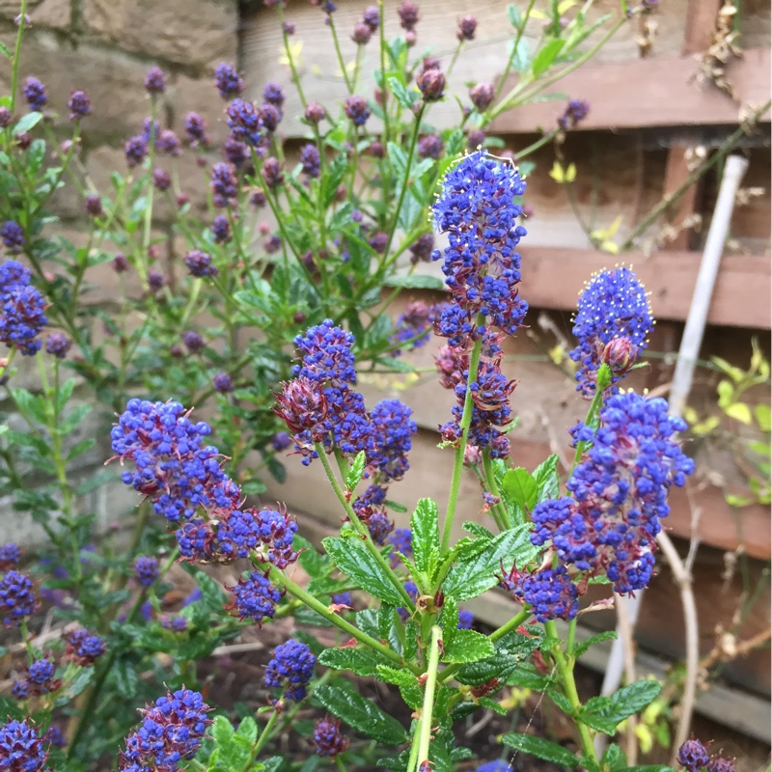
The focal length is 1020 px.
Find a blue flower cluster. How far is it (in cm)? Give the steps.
Pixel: (618, 492)
Opposite edges: (589, 571), (654, 399)
Apparent size = √((654 - 589)² + (571 - 399)²) = 184 px
Real size ≈ 4.9 cm
Distance from the camera = focal length · real size / apparent size = 1020 · 4.9 / 184 = 27.2 cm
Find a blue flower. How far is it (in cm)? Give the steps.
Pixel: (610, 326)
Opposite edges: (590, 397), (626, 268)
Apparent size = √((626 - 590)² + (397 - 268)²) = 134 px
Real size ≈ 4.2 cm
Distance from the camera = focal length · real size / apparent size = 1020 · 4.2 / 134 = 32.0 cm
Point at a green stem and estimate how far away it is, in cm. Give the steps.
Pixel: (461, 447)
Opposite edges: (444, 553), (479, 339)
Apparent size = √((479 - 444)² + (553 - 339)²) = 217 px
Real size ≈ 6.5 cm
Distance from the camera = focal length · real size / apparent size = 1020 · 6.5 / 217 = 30.6 cm
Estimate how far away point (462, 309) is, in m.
0.303
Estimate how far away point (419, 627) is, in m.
0.316
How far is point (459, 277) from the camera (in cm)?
30.1
